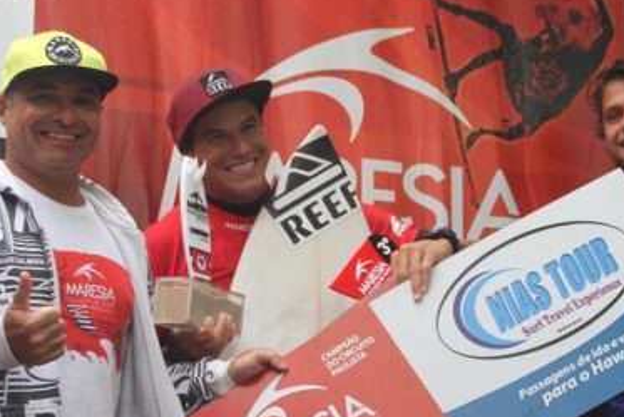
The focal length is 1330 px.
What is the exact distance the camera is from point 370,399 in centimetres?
243

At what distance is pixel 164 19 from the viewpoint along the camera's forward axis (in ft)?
11.1

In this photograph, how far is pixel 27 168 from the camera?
252 centimetres

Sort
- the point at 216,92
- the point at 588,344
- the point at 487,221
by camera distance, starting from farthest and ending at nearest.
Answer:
the point at 487,221 > the point at 216,92 > the point at 588,344

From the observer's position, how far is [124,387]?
100 inches

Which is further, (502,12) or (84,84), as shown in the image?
(502,12)

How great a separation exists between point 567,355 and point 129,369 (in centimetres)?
82

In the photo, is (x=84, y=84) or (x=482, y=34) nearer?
(x=84, y=84)

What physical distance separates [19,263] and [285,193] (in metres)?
0.83

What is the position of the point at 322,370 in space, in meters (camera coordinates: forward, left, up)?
(2.48, -0.02, -0.30)

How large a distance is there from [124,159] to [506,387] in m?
1.32

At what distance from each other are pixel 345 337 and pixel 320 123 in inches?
43.4

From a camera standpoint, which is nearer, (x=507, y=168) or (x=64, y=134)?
(x=64, y=134)

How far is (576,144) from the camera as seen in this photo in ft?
12.2

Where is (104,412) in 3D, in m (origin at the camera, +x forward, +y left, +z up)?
(2.41, 0.38, -0.37)

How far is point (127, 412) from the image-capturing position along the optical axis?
2.54 metres

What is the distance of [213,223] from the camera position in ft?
9.88

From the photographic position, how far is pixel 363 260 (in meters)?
2.95

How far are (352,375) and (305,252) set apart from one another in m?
0.57

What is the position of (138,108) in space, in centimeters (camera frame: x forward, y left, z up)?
(333, 44, 25)

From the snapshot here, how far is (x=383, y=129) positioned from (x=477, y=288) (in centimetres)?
118

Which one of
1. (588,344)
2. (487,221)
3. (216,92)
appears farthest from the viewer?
(487,221)

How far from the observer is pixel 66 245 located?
2449 mm
